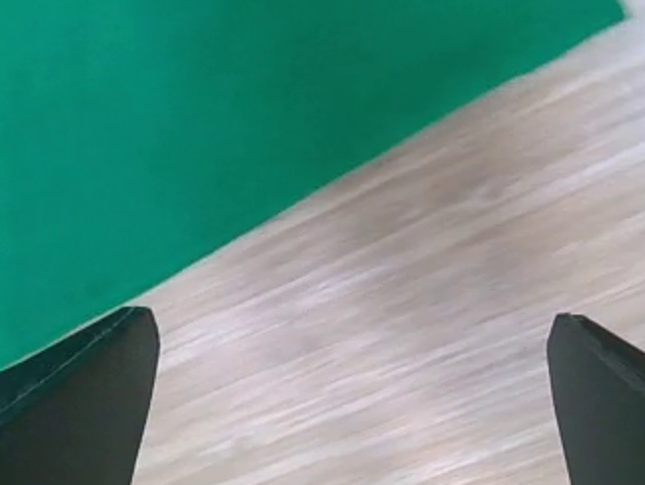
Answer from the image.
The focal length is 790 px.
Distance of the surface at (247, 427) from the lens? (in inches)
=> About 9.3 inches.
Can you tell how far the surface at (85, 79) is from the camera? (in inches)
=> About 8.4 inches.
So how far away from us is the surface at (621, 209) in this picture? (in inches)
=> About 7.7 inches.
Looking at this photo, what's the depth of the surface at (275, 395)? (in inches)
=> About 9.1 inches.
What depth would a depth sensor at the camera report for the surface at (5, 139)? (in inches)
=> About 8.8 inches.
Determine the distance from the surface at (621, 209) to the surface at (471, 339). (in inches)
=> About 2.1 inches.
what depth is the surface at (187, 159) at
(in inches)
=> About 8.4 inches.
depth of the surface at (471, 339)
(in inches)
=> About 8.4 inches.
